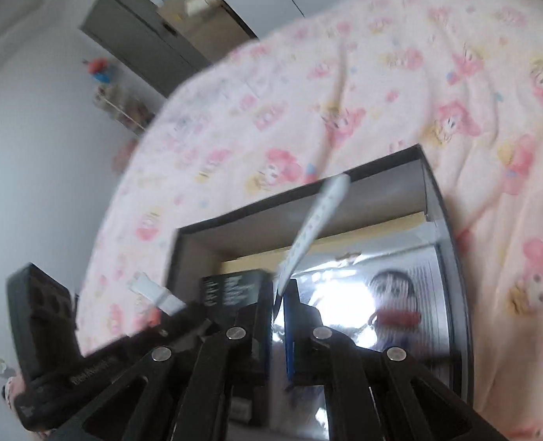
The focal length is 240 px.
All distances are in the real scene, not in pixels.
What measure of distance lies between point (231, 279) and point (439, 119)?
346 mm

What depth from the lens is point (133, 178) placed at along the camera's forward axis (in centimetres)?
92.6

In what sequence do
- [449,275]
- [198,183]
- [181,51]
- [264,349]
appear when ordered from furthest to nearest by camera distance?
[181,51]
[198,183]
[449,275]
[264,349]

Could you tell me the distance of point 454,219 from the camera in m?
0.20

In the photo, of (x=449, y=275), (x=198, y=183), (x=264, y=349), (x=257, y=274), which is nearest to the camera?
(x=264, y=349)

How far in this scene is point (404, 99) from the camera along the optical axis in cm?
29.1

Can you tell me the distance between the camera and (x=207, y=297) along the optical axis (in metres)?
0.29

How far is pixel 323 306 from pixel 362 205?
104 millimetres

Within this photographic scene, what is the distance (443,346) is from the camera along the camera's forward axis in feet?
0.44

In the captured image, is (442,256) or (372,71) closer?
(442,256)

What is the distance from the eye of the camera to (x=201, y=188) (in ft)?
1.65

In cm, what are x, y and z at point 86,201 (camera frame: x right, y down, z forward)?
(-170.5, -18.3, 174.6)

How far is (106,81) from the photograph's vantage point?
184.4cm

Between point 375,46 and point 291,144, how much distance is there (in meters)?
0.32

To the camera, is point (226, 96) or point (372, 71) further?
point (226, 96)

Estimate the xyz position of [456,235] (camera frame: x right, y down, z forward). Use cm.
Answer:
(18.3, 1.4, 18.9)

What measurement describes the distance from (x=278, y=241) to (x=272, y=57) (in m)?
0.67

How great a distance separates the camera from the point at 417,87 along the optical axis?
0.28m

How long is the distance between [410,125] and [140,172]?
960 millimetres

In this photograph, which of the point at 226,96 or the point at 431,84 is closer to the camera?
the point at 431,84

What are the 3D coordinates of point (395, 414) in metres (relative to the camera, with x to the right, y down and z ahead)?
(0.034, 0.054, 0.043)

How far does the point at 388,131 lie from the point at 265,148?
0.738 ft

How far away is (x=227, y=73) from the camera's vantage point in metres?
0.82
